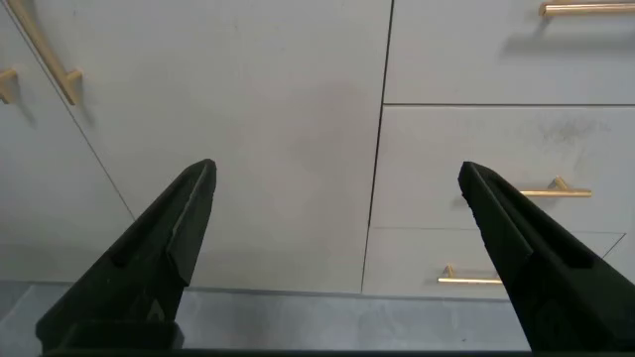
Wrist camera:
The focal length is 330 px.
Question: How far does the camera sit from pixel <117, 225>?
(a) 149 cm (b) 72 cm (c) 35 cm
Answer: (b)

